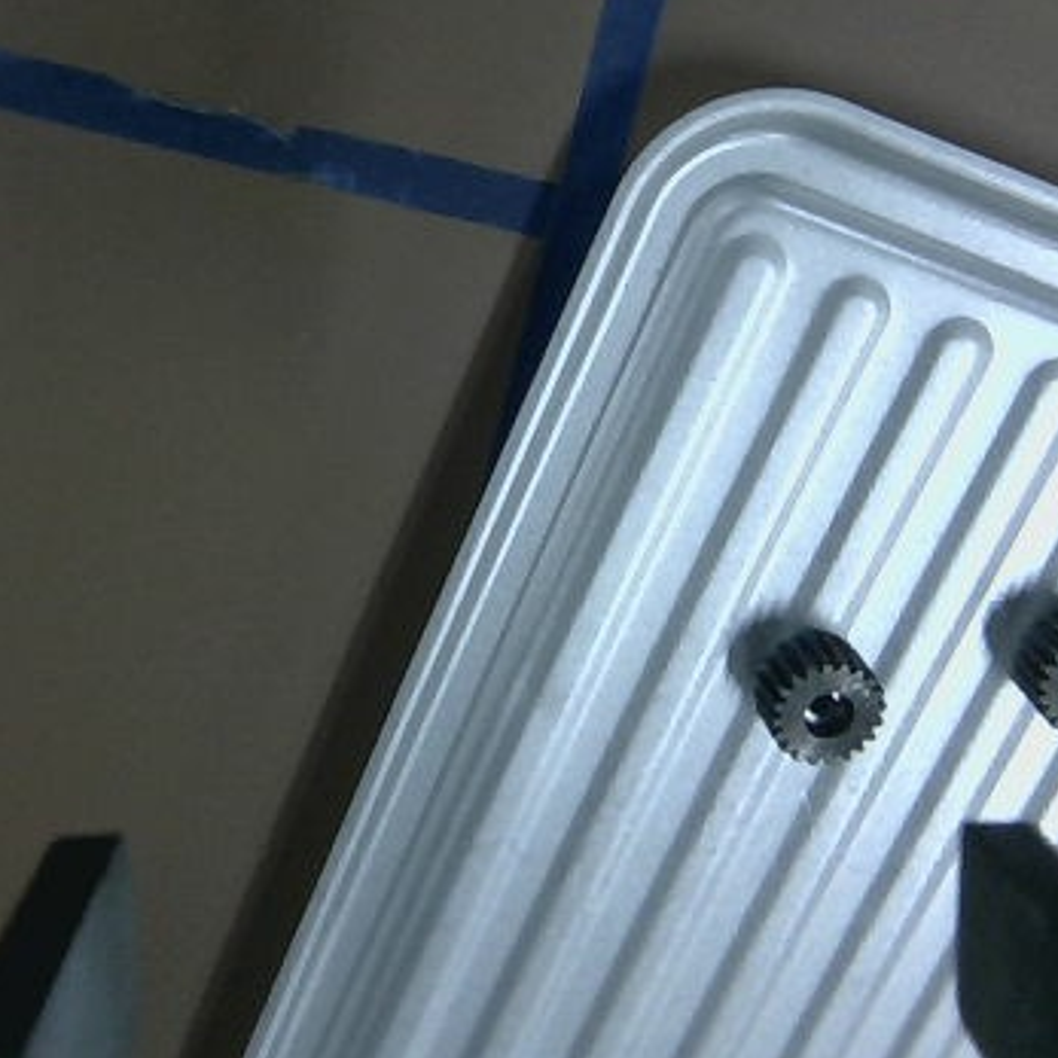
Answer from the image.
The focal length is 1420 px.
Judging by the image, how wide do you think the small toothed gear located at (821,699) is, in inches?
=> 0.8 inches.
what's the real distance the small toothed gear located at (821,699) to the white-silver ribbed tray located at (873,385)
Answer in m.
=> 0.058 metres.
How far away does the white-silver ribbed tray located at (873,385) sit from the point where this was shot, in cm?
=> 25.0 centimetres.
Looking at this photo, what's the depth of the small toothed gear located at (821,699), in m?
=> 0.257 metres.
